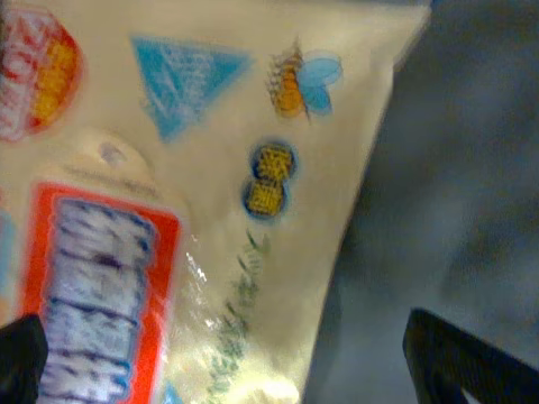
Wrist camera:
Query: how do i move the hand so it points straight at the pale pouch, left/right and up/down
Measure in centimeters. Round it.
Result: 0 cm to the right, then 6 cm up
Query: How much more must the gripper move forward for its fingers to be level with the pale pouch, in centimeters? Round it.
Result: 4 cm
